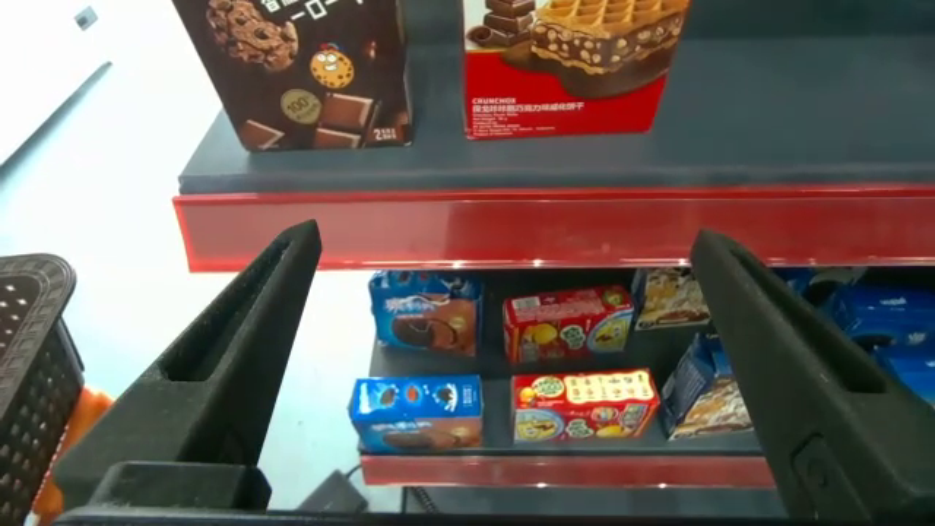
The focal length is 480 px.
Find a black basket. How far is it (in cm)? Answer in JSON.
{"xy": [35, 364], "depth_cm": 24.5}
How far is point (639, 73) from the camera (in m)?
0.217
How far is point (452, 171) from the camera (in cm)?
22.9
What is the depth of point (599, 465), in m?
0.522
